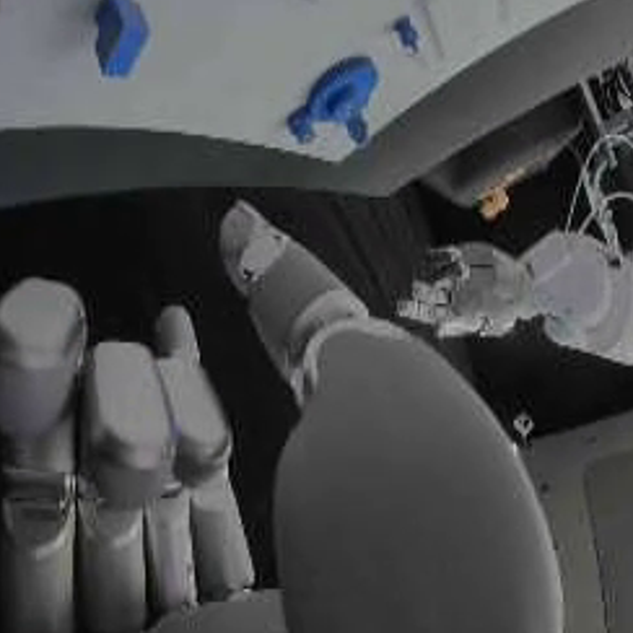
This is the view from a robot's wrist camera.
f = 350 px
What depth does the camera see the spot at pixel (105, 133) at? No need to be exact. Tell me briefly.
Somewhere near 180 millimetres.

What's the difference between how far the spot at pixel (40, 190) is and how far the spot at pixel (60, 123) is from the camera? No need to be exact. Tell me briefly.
Something like 35 millimetres.

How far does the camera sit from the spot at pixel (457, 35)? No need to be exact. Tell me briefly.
Depth: 263 millimetres.

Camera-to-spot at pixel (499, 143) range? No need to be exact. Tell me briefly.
It's roughly 1300 millimetres from the lens.

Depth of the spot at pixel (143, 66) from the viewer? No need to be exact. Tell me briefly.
It's about 151 millimetres away.

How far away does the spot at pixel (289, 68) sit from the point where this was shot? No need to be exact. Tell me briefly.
Close to 223 millimetres.

